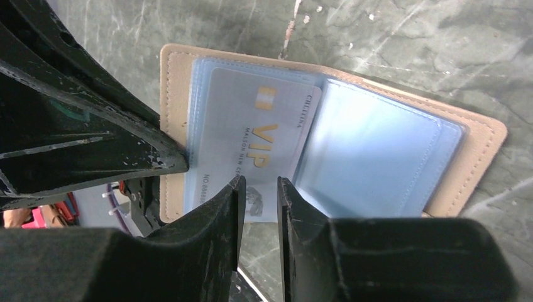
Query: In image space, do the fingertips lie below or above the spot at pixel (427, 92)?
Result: below
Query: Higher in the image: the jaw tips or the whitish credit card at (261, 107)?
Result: the whitish credit card at (261, 107)
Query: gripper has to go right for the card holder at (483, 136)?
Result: yep
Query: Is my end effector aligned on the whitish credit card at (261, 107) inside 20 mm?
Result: nope
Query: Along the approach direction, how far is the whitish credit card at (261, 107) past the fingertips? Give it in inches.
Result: 0.8 in
